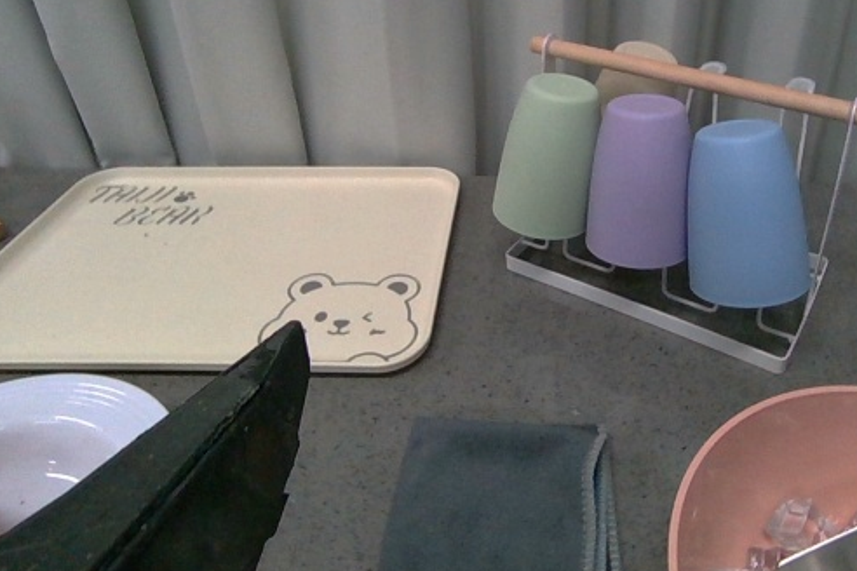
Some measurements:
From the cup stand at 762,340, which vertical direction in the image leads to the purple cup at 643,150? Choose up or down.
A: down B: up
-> B: up
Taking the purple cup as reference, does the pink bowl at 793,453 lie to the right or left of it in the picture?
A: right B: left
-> A: right
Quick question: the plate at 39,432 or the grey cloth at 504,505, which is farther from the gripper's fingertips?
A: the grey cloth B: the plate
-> B: the plate
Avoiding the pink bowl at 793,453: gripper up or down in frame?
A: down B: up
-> B: up
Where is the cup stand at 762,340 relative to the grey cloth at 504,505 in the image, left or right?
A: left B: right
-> B: right
